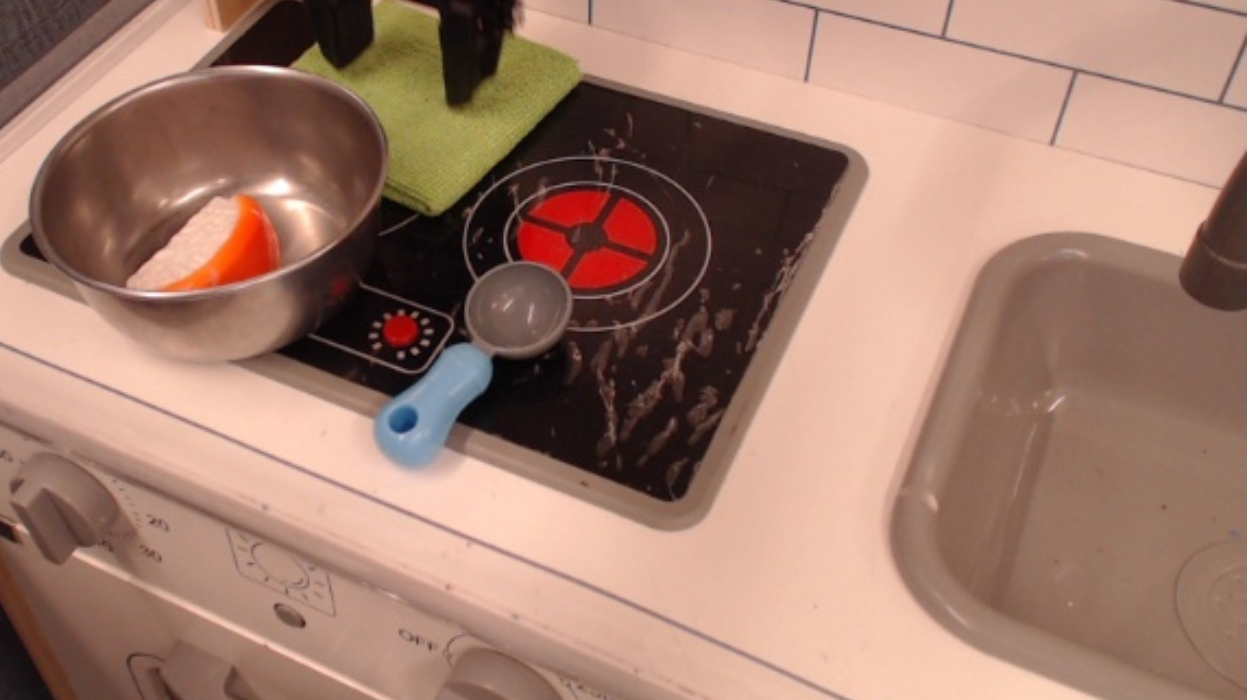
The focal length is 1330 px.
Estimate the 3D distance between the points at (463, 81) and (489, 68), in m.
0.024
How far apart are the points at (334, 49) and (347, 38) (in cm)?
0.9
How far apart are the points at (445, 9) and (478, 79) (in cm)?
4.4
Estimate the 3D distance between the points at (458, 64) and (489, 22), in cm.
2.1
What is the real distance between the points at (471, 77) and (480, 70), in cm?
1.8
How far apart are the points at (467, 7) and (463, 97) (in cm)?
4.3
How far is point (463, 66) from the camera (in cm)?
50.5
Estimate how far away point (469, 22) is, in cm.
48.8
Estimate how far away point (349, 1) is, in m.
0.532
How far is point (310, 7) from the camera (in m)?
0.524
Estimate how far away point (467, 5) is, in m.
0.485
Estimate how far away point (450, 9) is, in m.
0.488
